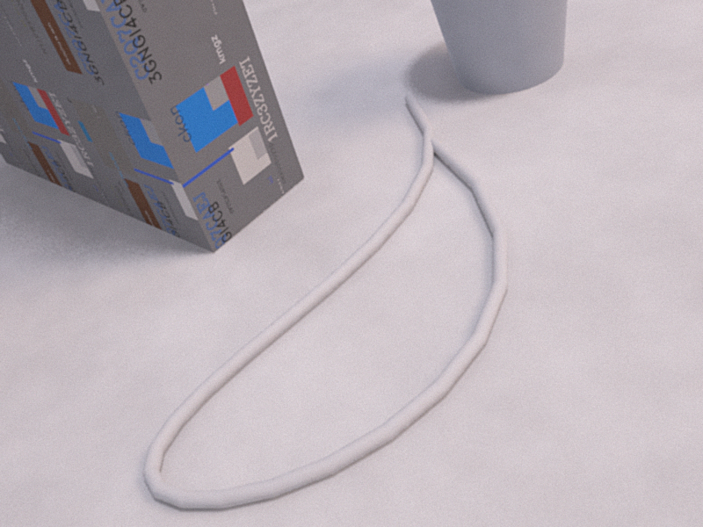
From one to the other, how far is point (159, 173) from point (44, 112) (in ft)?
0.266

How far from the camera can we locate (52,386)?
287mm

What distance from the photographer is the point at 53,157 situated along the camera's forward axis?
1.256 ft

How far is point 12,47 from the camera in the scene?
1.082 ft

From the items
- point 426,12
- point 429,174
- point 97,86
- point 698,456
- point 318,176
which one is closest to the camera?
point 698,456

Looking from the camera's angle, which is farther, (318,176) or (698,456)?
(318,176)

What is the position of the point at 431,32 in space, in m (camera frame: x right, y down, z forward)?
(0.043, -0.127, 0.434)

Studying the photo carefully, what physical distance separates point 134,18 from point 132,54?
0.040ft

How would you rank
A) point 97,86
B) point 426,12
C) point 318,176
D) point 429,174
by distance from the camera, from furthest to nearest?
1. point 426,12
2. point 318,176
3. point 429,174
4. point 97,86

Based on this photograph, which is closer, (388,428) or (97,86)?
(388,428)

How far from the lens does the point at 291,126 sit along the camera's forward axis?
1.284 ft

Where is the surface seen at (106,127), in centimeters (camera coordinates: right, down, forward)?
(-9.8, -5.4, 31.7)

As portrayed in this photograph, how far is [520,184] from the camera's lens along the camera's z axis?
1.013 feet

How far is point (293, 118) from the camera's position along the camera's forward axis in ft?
1.305

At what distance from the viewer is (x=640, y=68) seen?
13.81 inches

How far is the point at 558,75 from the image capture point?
14.35 inches

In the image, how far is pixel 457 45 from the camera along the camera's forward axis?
1.170ft

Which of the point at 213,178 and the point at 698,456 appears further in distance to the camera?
the point at 213,178

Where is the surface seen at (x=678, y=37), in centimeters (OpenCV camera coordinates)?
(15.0, -10.4, 36.3)

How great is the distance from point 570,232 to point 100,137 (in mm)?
191

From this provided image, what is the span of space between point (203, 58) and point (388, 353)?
13.0 centimetres

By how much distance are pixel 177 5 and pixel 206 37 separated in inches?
0.66

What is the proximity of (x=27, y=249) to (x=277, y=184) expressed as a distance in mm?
123
